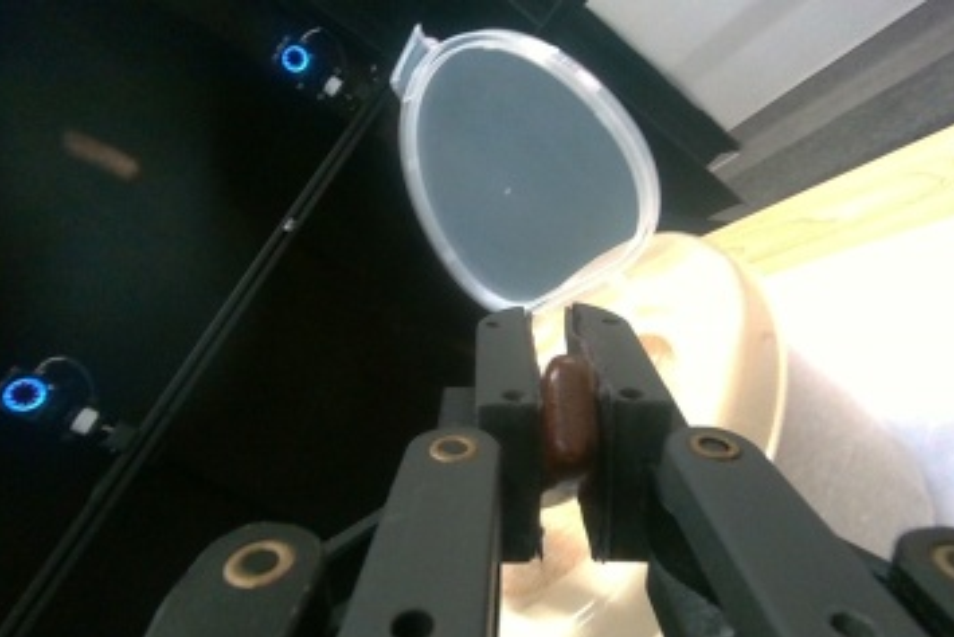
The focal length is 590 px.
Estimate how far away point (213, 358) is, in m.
1.189
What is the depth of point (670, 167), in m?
1.608
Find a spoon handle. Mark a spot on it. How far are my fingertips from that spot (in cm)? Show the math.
Where the fingertips would meet: at (542, 355), depth ~ 11.2 cm
Spoon handle: at (568, 409), depth ~ 8.7 cm
Ahead = object depth - fingertip depth = 8.7 - 11.2 = -2.5 cm
Right of the fingertips ~ 0.2 cm
Down from the fingertips ~ 0.7 cm
Total distance = sqrt(ahead**2 + right**2 + down**2) = sqrt((-2.5)**2 + 0.2**2 + 0.7**2) = 2.6 cm
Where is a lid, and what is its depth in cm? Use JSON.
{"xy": [528, 181], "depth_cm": 27.0}
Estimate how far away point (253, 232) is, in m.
1.265
